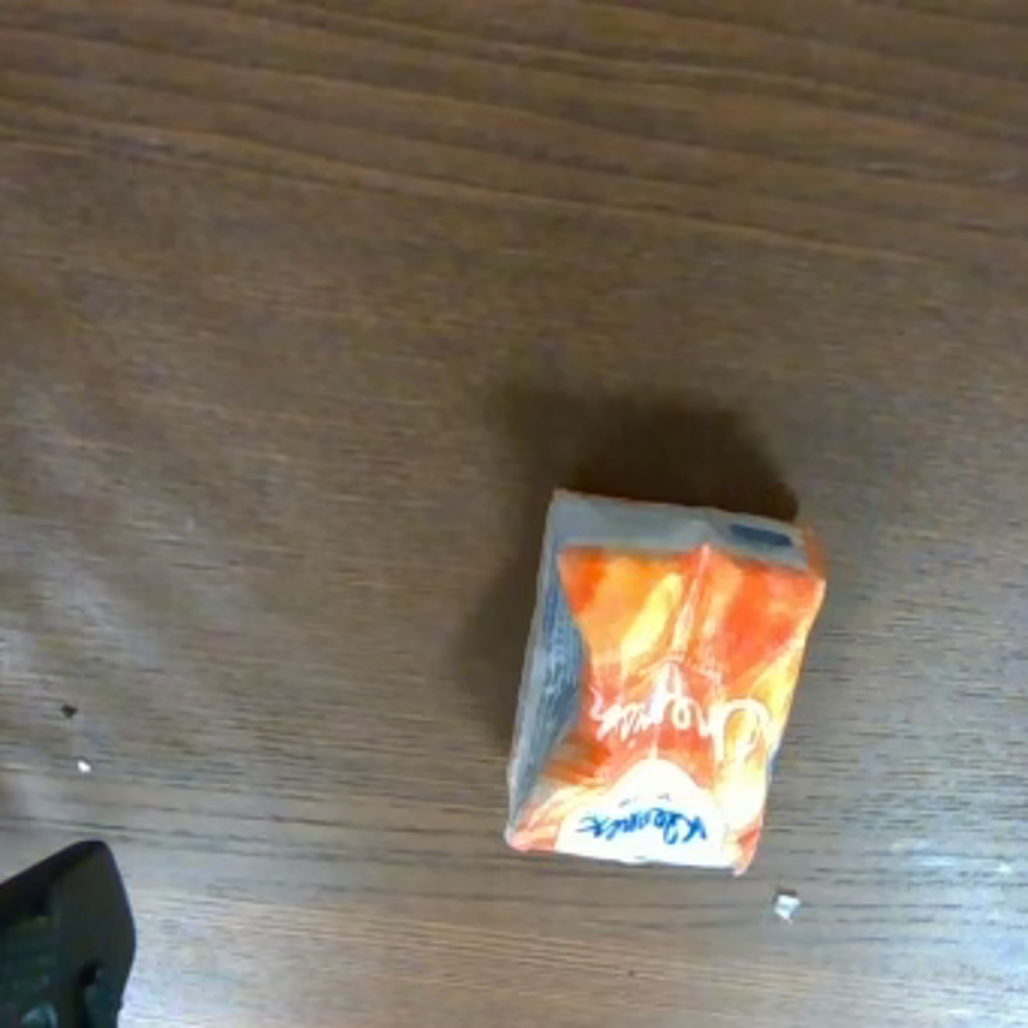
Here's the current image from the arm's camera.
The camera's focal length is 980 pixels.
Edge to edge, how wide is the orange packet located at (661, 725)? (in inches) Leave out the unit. 2.1
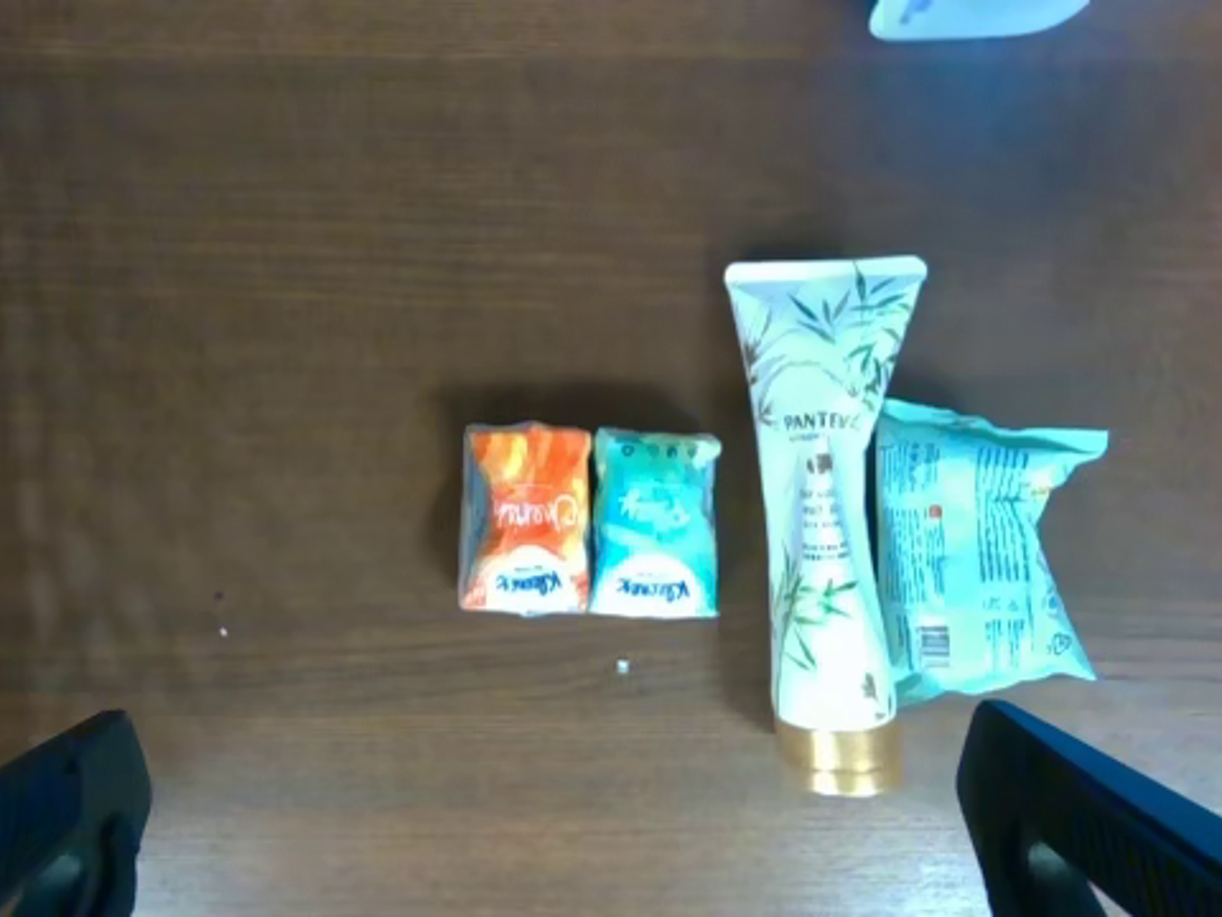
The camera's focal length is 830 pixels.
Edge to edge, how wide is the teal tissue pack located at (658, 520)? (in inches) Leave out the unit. 1.9
